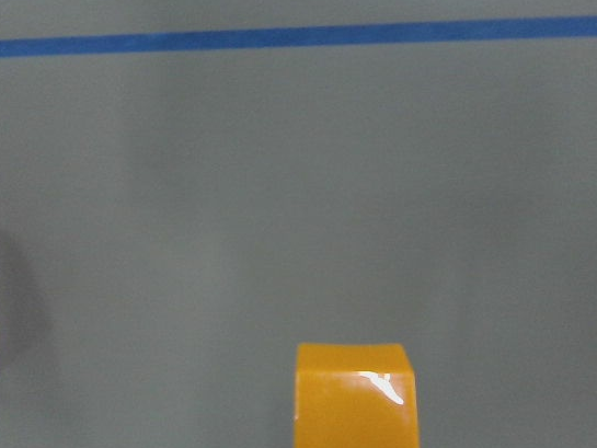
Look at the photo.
Prompt: Point (586,380): less than 6.9 inches from camera?
a. No b. Yes
Response: a

Prompt: How far would I have to move to get from point (225,328) to point (364,243) in a straight line?
a. 8.8 inches b. 3.5 inches c. 5.6 inches d. 2.2 inches
Response: b

Prompt: I want to know how far point (488,402) is from the camera.
a. 10.3 inches b. 18.7 inches
Response: a

Prompt: How far is point (225,328) from me, looking through this camera?
a. 11.0 inches b. 6.2 inches
Response: a

Prompt: What depth would a depth sensor at the camera report for point (349,103)?
a. 10.3 inches b. 15.4 inches c. 6.9 inches
Response: a

Prompt: What's the camera depth reading for point (503,187)?
a. 5.0 inches b. 10.0 inches
Response: b

Prompt: How far does the camera sit from point (14,62)?
a. 11.4 inches b. 35.1 inches c. 6.5 inches d. 20.0 inches
Response: a

